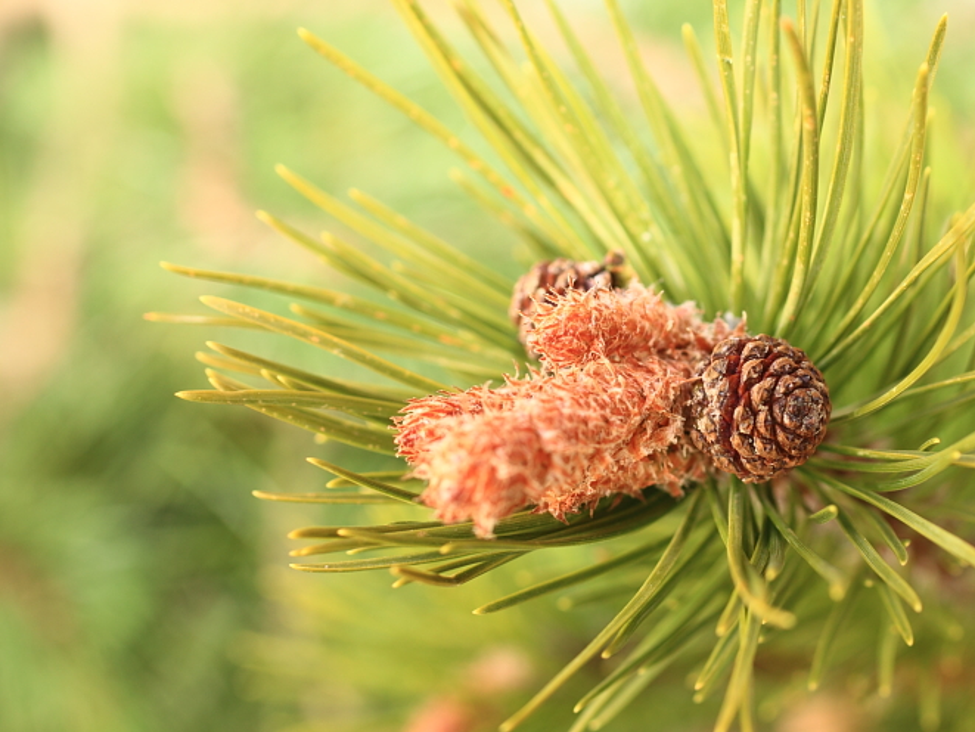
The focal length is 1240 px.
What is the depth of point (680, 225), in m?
0.160
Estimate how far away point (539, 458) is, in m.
0.120
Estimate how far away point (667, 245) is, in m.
0.162
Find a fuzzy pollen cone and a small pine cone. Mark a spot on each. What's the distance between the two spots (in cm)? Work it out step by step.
Fuzzy pollen cone: pixel (568, 412), depth ≈ 12.4 cm
Small pine cone: pixel (758, 408), depth ≈ 13.5 cm
Offset across the image ≈ 2.0 cm
Depth offset = 13.5 - 12.4 = 1.1 cm
Distance = sqrt(offset across the image^2 + depth offset^2) = sqrt(2.0^2 + 1.1^2) = 2.3 cm
